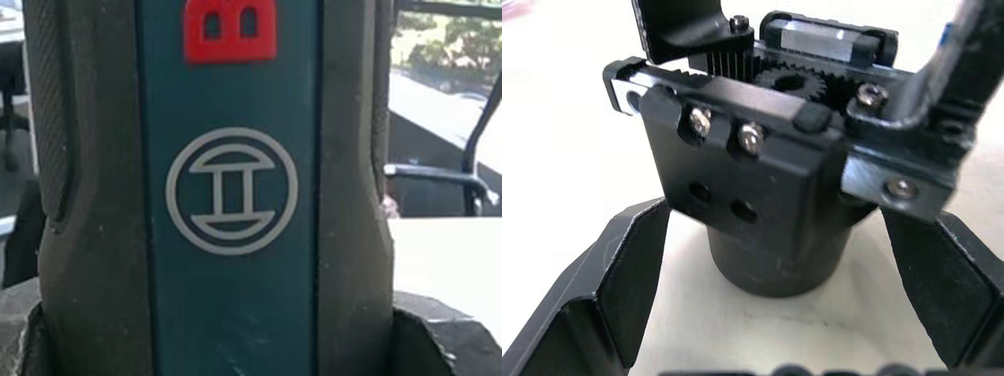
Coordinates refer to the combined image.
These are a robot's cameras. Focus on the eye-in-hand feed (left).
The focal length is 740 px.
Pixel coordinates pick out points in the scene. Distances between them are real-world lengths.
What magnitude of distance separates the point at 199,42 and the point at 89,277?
0.024 meters

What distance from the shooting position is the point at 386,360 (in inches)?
3.16

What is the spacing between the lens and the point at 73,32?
6.3cm

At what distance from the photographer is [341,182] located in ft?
0.225

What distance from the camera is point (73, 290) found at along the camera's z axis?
7.0 cm

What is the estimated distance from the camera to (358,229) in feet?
0.233

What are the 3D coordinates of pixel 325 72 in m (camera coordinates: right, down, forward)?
(0.006, -0.010, 0.066)

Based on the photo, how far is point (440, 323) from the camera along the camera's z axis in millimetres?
77

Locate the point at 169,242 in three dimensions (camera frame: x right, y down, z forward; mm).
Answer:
(-7, 5, 66)

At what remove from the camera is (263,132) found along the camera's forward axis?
0.214 ft

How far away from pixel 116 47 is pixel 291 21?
1.5 cm

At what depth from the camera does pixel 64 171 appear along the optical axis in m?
0.067

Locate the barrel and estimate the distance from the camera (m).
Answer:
(214,152), 0.065 m
